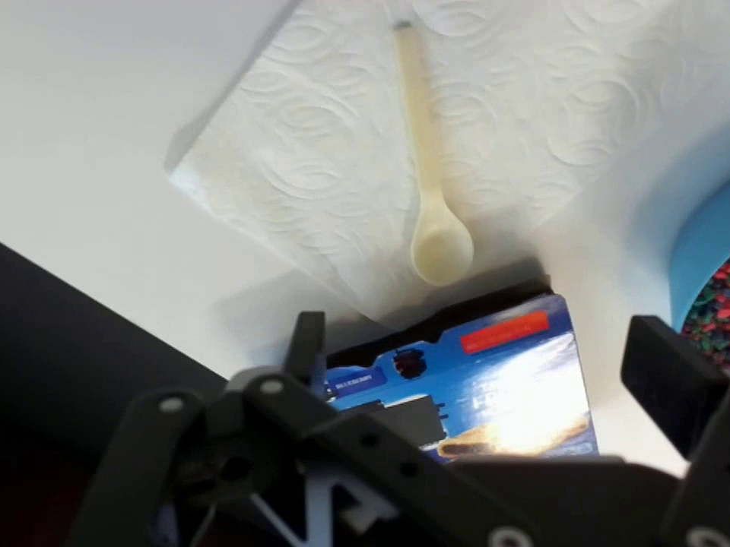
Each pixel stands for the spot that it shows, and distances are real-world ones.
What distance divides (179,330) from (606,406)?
323mm

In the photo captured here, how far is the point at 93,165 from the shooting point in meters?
0.28

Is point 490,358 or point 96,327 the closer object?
point 490,358

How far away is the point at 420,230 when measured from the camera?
12.54 inches

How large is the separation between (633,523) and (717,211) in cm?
27.4

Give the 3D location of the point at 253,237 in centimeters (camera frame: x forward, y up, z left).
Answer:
(31.4, 2.0, 6.3)

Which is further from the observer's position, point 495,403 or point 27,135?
point 495,403

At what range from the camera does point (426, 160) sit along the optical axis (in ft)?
0.96

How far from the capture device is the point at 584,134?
291 mm

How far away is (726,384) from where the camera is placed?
124 mm

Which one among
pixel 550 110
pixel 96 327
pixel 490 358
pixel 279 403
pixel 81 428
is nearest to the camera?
pixel 279 403

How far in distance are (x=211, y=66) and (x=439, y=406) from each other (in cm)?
23.4

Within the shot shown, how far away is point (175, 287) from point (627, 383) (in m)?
0.26

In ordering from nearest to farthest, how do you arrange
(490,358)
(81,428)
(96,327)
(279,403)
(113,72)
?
(279,403) < (113,72) < (490,358) < (96,327) < (81,428)

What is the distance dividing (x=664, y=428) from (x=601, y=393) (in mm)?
305

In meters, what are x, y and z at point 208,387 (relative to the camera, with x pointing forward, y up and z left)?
(0.391, -0.080, 0.109)

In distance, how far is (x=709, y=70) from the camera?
27.6 centimetres

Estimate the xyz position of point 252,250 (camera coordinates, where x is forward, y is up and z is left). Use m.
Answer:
(0.321, 0.013, 0.064)

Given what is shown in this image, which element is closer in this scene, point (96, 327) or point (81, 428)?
point (96, 327)

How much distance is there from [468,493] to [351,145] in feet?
0.76

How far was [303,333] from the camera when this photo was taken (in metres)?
0.14

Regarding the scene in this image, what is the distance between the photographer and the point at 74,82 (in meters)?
0.26

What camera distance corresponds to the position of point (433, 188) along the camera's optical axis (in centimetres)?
30.2
